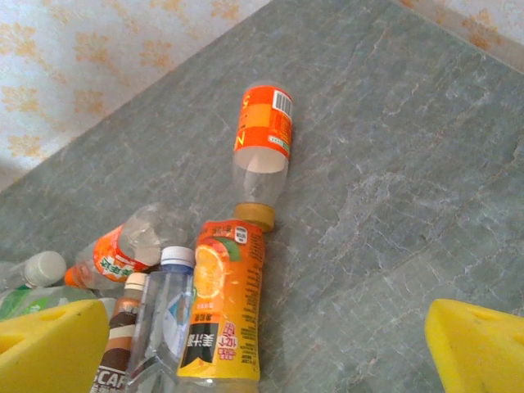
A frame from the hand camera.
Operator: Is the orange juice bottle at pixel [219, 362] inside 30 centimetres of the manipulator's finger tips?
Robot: Yes.
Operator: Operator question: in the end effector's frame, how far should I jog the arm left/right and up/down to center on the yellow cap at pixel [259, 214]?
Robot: The gripper should go 0.6 centimetres left and 7.4 centimetres down.
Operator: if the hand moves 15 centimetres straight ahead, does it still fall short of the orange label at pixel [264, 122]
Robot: Yes.
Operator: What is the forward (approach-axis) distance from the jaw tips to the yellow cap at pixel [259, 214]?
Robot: Something like 18.8 centimetres.
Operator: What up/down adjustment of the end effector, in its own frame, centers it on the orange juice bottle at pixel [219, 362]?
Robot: Move the gripper 13.3 centimetres down.
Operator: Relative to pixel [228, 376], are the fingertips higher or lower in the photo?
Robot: In the photo, the fingertips appear higher than pixel [228, 376].
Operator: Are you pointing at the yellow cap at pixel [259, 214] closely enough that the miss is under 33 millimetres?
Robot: No.
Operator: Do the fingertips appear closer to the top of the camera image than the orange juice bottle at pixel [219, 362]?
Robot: Yes.
